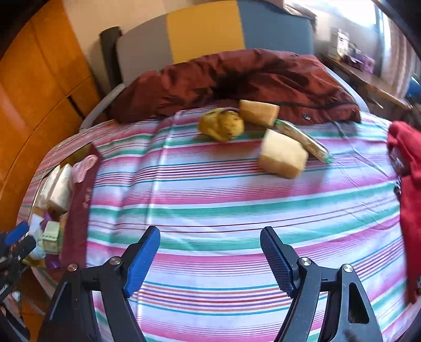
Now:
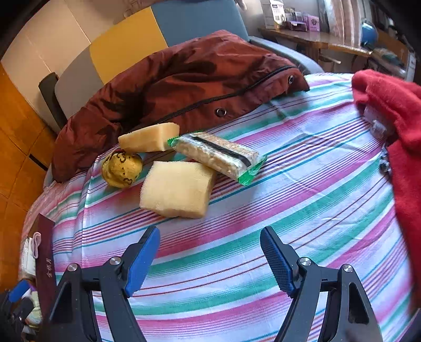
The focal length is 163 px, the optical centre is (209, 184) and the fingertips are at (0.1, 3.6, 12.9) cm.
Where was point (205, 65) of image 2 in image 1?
[302, 78]
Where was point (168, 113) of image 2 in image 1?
[270, 100]
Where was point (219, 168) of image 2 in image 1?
[312, 150]
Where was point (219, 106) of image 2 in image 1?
[305, 112]
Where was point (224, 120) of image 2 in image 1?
[307, 122]
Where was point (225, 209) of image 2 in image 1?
[306, 178]
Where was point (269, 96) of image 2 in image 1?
[337, 118]
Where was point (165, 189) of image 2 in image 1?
[281, 150]
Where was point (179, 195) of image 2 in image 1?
[291, 156]
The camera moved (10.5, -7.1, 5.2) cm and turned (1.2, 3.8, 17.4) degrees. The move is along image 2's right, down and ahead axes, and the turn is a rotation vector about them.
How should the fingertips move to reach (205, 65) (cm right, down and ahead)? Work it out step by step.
Match in image 1: (302, 78)
Lens distortion: too large to triangulate
Estimated depth ≈ 19.5 cm
Right of the camera ≈ -0.6 cm
Down from the camera ≈ -17.8 cm
From the fingertips = (right, down, depth) - fingertips = (-0.6, -17.8, 19.5) - (0.1, 3.6, 12.9) = (-0.7, -21.4, 6.6) cm
Between the fingers? no
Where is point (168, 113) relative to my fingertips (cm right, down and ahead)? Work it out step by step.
Match in image 1: (270, 100)
Lens distortion: too large to triangulate
Estimated depth ≈ 22.1 cm
Right of the camera ≈ -6.1 cm
Down from the camera ≈ -10.6 cm
From the fingertips = (right, down, depth) - fingertips = (-6.1, -10.6, 22.1) - (0.1, 3.6, 12.9) = (-6.2, -14.2, 9.2) cm
Between the fingers? no
